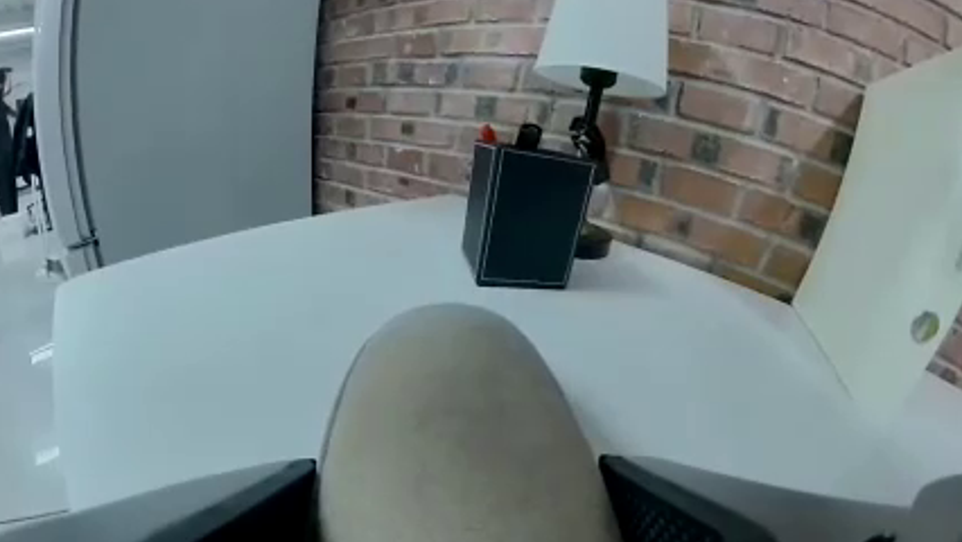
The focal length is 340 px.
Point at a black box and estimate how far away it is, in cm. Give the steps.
Pixel: (527, 195)
Opposite edges: (516, 285), (536, 149)
Apparent span = sqrt((536 - 516)^2 + (285 - 149)^2) = 137 px
Actual span ≈ 11.6 cm
Distance from the camera = focal length * actual span / apparent span = 340 * 11.6 / 137 = 28.8 cm
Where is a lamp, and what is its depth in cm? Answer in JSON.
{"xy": [606, 35], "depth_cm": 29.3}
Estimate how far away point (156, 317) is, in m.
0.189
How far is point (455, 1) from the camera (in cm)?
51.7
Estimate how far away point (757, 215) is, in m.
0.396
